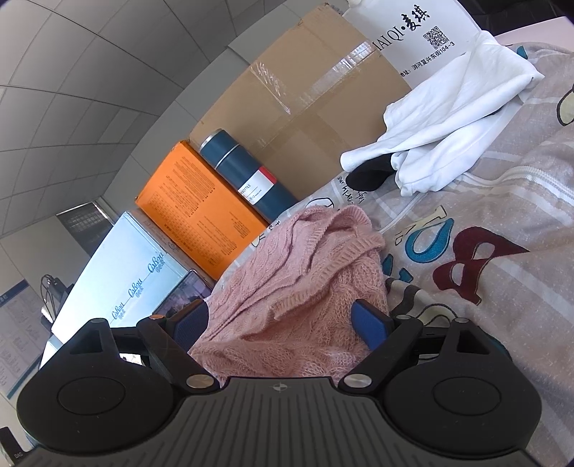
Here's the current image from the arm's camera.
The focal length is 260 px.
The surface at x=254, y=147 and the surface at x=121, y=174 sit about 4.4 m from each other.
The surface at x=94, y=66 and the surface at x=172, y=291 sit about 2.4 m from each other.
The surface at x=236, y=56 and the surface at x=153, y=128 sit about 1.7 m from each other.
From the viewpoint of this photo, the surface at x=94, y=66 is 1.6 m away.
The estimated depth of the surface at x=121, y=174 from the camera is 3.9 m.
